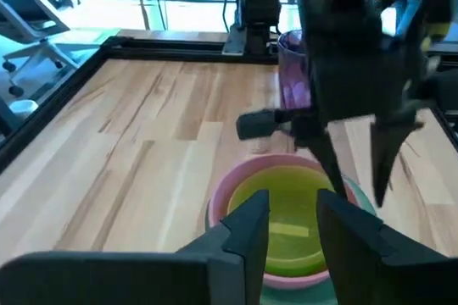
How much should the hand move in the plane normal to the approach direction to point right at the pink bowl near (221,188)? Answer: left by 0.060 meters / down by 0.075 meters
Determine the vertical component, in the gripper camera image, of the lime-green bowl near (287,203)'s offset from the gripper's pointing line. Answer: down by 0.108 meters
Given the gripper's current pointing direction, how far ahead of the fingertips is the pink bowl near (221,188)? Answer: 0.162 meters
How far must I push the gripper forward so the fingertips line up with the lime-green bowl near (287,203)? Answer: 0.188 meters
